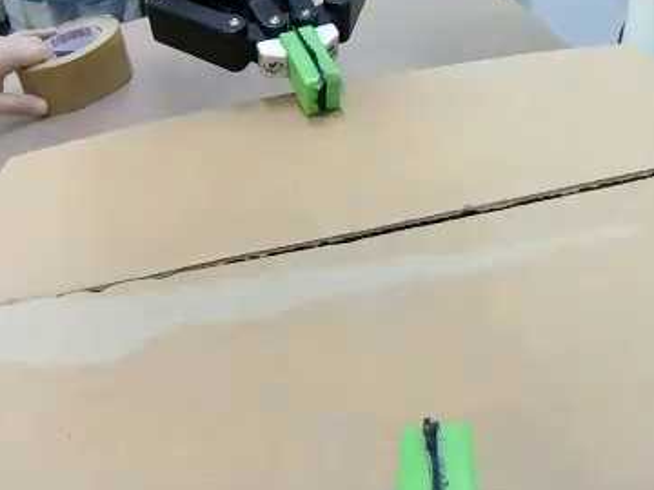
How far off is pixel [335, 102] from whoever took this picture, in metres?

Approximately 0.294 m

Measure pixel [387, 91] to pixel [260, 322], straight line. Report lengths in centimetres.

Approximately 14.8 cm

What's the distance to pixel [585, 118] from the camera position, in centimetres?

Approximately 27.0 cm

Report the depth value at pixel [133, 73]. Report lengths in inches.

Approximately 24.3 in

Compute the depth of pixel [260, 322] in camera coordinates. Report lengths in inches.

Approximately 8.0 in

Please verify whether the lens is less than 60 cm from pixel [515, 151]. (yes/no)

Yes

